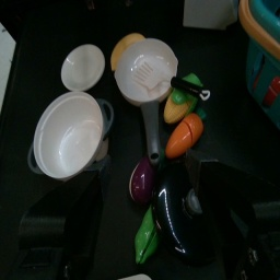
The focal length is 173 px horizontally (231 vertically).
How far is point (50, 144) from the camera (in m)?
0.295
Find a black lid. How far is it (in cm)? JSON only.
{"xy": [184, 213], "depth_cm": 23.0}
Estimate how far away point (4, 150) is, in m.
0.351
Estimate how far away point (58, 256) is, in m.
0.067
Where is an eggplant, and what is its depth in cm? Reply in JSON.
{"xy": [144, 181], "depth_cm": 26.3}
